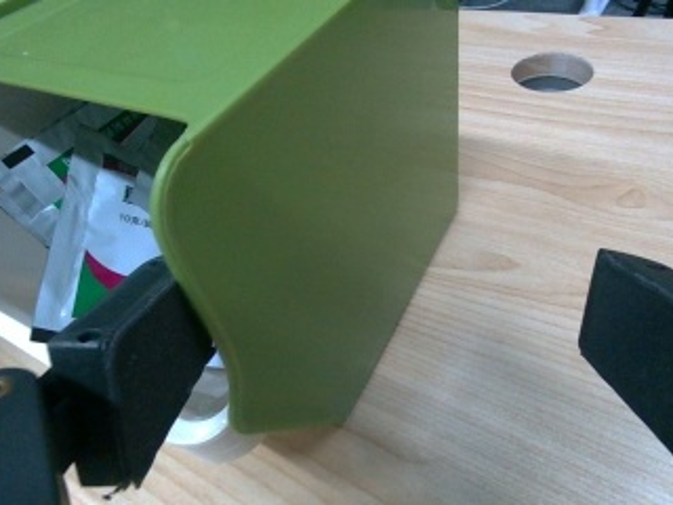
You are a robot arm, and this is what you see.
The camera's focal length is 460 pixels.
| the drawer at column 211, row 432 depth value | 101 mm |
| the surface at column 606, row 194 observed depth | 216 mm |
| the surface at column 608, row 276 vs the surface at column 438, row 165 farther | The surface at column 438, row 165 |
| camera-to-surface at column 276, row 24 distance | 99 mm |
| the surface at column 667, row 131 z-depth | 236 mm |
